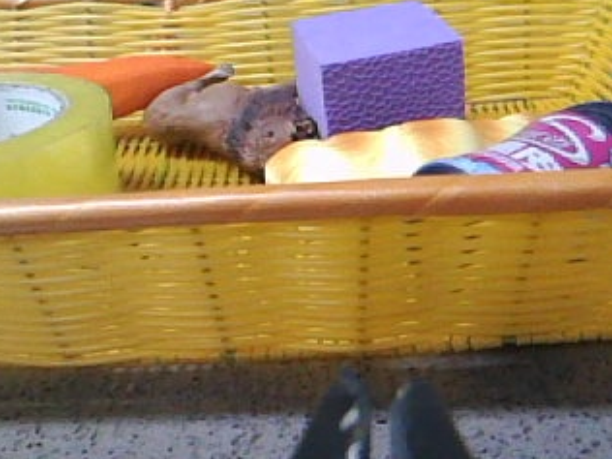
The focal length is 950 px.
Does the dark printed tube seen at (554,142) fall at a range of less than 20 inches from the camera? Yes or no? Yes
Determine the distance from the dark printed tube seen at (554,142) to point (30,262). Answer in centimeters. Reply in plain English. Between the dark printed tube seen at (554,142) and point (30,262), the distance is 15.5 centimeters.
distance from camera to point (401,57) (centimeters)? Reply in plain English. Point (401,57) appears at a camera distance of 36.6 centimeters.
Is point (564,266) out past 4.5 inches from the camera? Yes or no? Yes
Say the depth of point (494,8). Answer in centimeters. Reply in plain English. The depth of point (494,8) is 46.4 centimeters.
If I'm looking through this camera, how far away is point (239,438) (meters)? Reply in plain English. The estimated depth of point (239,438) from the camera is 0.263 meters.
